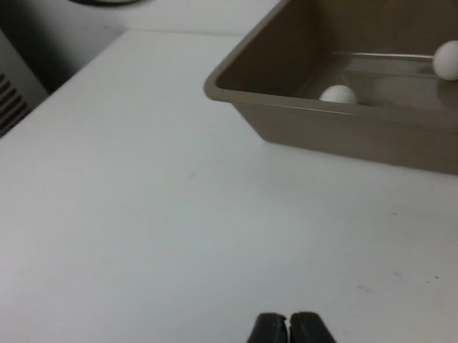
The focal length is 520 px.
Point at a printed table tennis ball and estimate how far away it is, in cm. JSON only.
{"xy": [455, 53], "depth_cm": 52.7}
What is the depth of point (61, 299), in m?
0.527
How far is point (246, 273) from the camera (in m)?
0.473
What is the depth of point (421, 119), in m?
0.401
